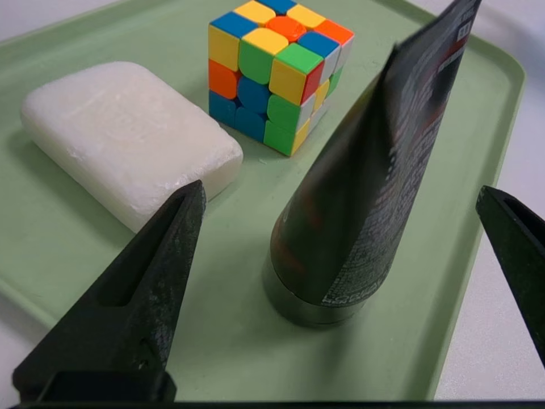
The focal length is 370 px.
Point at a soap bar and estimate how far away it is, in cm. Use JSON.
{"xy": [134, 141], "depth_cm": 15.4}
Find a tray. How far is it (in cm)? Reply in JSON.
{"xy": [36, 237], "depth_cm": 14.6}
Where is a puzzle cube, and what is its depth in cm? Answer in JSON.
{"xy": [280, 49], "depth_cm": 17.0}
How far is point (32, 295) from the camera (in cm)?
13.3
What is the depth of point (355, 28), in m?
0.320
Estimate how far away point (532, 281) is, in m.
0.092
